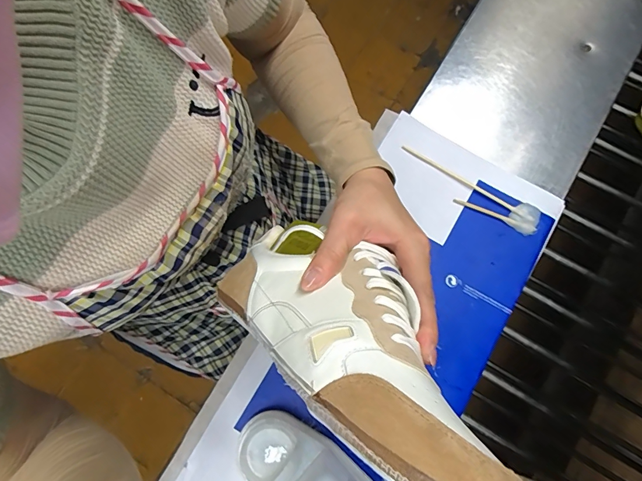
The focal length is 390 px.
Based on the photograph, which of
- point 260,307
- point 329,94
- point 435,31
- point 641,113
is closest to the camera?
point 260,307

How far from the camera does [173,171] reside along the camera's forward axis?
254 mm

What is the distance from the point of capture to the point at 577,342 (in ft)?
2.415

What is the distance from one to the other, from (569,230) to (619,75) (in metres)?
0.355

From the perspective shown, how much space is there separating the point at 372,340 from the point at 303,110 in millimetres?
245

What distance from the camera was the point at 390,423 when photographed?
16.0 centimetres

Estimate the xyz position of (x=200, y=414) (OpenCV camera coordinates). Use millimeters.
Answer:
(-143, 208, 459)

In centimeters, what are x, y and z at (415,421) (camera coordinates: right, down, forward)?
(3.9, 7.5, 15.8)

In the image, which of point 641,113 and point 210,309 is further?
point 641,113

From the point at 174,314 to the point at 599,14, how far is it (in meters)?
0.733

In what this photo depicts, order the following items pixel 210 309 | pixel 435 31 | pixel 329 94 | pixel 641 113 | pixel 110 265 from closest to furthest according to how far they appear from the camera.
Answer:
pixel 110 265
pixel 329 94
pixel 210 309
pixel 641 113
pixel 435 31

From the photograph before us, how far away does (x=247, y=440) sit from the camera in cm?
43.4

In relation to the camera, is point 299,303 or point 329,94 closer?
point 299,303

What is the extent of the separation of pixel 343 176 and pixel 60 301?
0.216 meters

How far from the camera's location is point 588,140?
0.524m

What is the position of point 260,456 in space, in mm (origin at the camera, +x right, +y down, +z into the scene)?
(-67, 241, 430)

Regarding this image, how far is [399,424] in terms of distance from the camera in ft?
0.521

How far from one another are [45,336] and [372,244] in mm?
215

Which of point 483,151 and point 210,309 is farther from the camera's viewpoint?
point 483,151

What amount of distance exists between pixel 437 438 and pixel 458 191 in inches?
16.00

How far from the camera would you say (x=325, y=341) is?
20.6 cm

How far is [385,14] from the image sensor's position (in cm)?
149.0

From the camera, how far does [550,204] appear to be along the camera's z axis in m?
0.507
